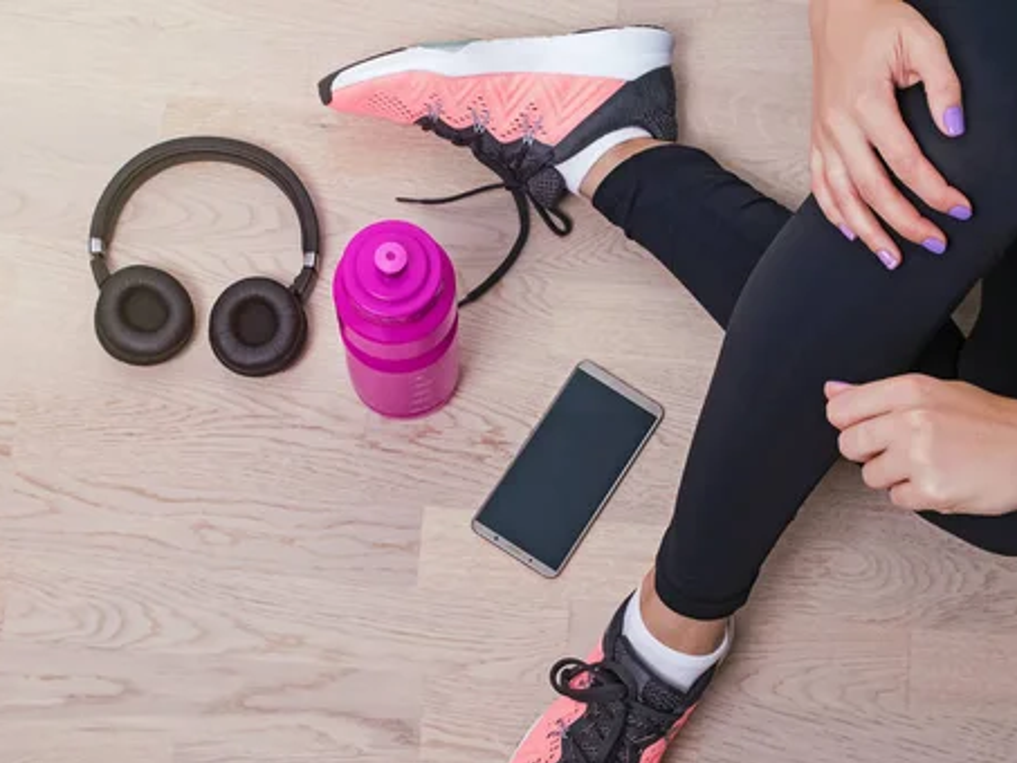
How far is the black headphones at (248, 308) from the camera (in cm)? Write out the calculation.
Opposite edges: (233, 138), (235, 373)
Real size parallel to the image plane ≈ 20.5 cm
Apparent size = √((235 - 233)² + (373 - 138)²) = 235 px
Focal length ≈ 1240 px
Depth = focal length · real size / apparent size = 1240 · 20.5 / 235 = 108.2 cm
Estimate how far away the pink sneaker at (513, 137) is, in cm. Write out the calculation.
Opposite edges: (401, 202), (659, 27)
Real size parallel to the image plane ≈ 27.3 cm
Apparent size = √((659 - 401)² + (202 - 27)²) = 312 px
Depth = focal length · real size / apparent size = 1240 · 27.3 / 312 = 108.5 cm
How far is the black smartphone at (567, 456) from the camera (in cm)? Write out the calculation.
Opposite edges: (624, 381), (508, 555)
Real size parallel to the image plane ≈ 18.2 cm
Apparent size = √((624 - 508)² + (555 - 381)²) = 209 px
Depth = focal length · real size / apparent size = 1240 · 18.2 / 209 = 108.0 cm
